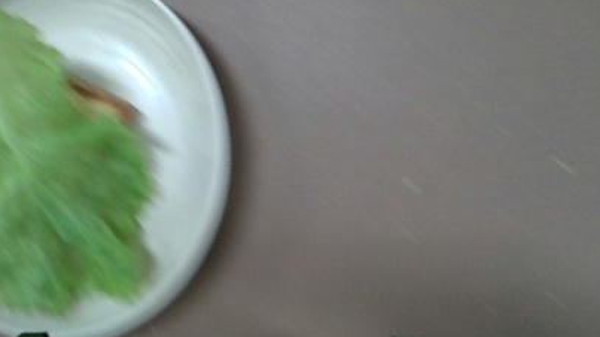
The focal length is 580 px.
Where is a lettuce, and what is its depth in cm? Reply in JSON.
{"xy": [39, 203], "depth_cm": 29.3}
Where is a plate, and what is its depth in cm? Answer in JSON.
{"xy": [121, 41], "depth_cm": 31.3}
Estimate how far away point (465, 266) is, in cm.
27.3
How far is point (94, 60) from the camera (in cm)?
31.8
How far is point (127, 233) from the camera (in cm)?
30.4
